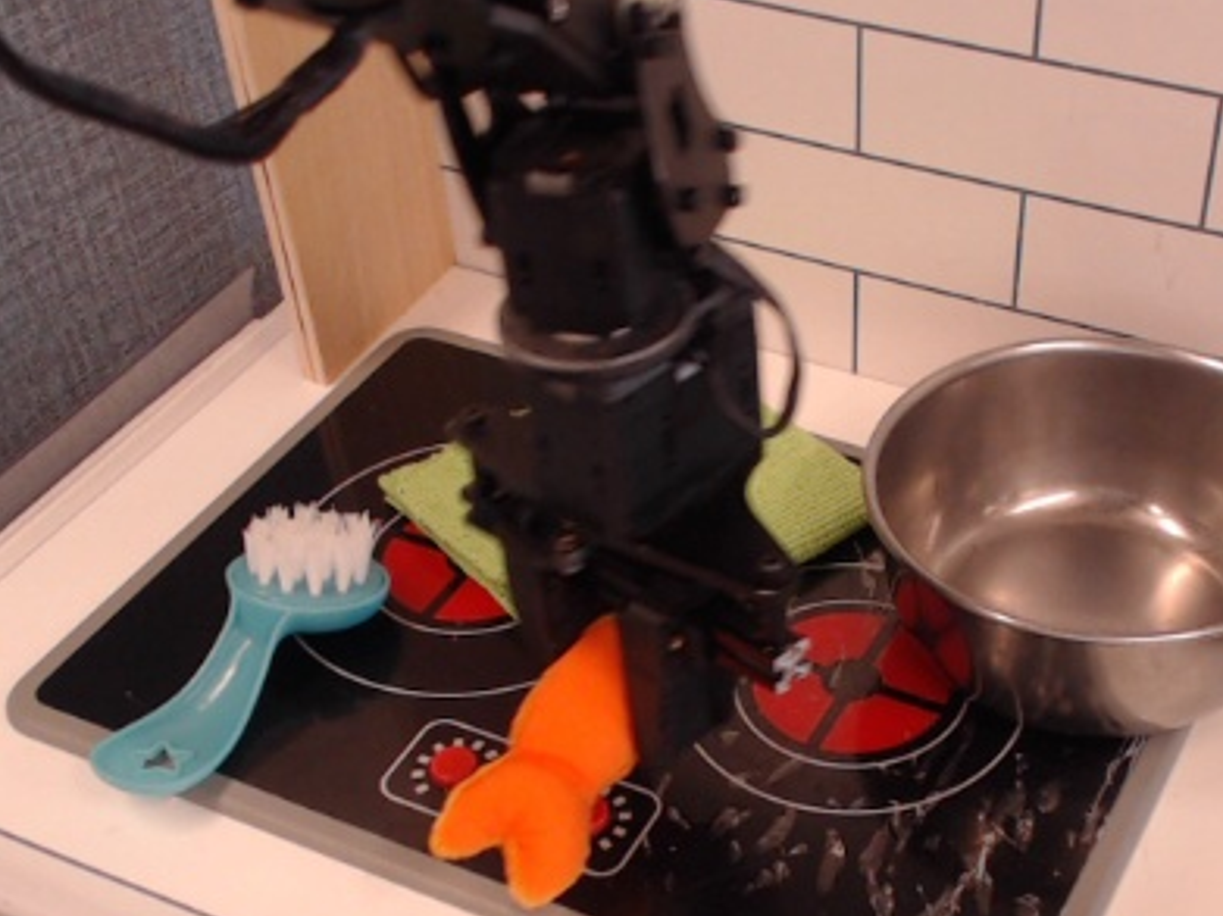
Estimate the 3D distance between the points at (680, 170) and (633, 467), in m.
0.064
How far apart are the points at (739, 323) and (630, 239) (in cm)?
4.5
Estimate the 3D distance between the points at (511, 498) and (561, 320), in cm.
7.8
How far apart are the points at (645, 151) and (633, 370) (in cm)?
4.5
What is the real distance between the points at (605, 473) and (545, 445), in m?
0.018
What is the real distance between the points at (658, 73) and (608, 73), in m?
0.018
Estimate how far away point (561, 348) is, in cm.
37.5
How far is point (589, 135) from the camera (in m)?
0.369
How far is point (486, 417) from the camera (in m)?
0.441
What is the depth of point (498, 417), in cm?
44.1
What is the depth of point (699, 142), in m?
0.367
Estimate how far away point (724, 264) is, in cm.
40.2
